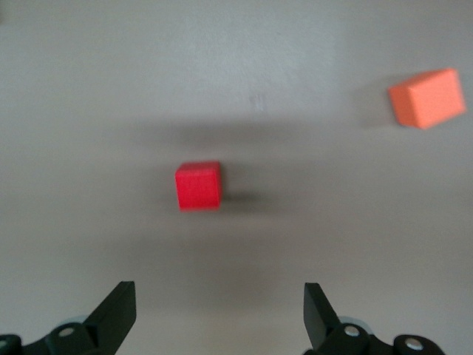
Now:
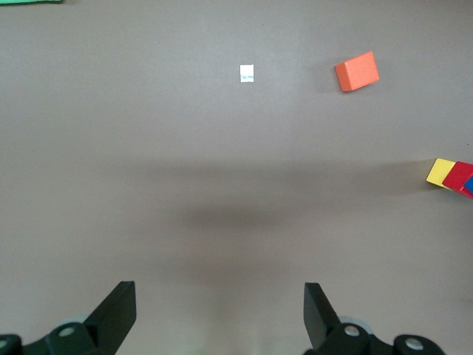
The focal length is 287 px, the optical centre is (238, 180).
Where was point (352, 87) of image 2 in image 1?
[420, 122]
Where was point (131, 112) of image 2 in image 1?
[99, 168]
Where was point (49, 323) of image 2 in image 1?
out of view
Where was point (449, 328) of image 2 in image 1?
out of view
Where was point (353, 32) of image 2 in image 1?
[418, 34]
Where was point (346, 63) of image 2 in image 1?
[412, 87]
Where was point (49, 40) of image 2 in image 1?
out of view
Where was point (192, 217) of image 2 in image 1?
[194, 293]
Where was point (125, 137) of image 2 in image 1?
[95, 200]
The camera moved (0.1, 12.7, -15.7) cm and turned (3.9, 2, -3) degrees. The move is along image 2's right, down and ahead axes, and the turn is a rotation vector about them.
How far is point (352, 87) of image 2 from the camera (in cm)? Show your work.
In image 1: (420, 122)
Lens distortion: small
With the camera's turn undone = (420, 122) rotated by (-3.9, -2, 3) degrees = (407, 152)
Disparity in y = 152 − 87 = 65 px
Pixels from centre = 152 − 180 = -28 px
Depth = (focal length × move down − pixels from centre × move ahead) / disparity = (287 × 12.7 − (-28) × (-15.7)) / 65 = (3644.9 − 439.6) / 65 = 3205.3 / 65 = 49.3 cm
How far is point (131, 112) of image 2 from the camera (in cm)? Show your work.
In image 1: (99, 168)
Lens distortion: small
With the camera's turn undone = (99, 168) rotated by (-3.9, -2, 3) degrees = (87, 180)
Disparity in y = 180 − 112 = 68 px
Pixels from centre = 180 − 180 = 0 px
Depth = (focal length × move down − pixels from centre × move ahead) / disparity = (287 × 12.7 − 0 × (-15.7)) / 68 = (3644.9 − 0) / 68 = 3644.9 / 68 = 53.6 cm
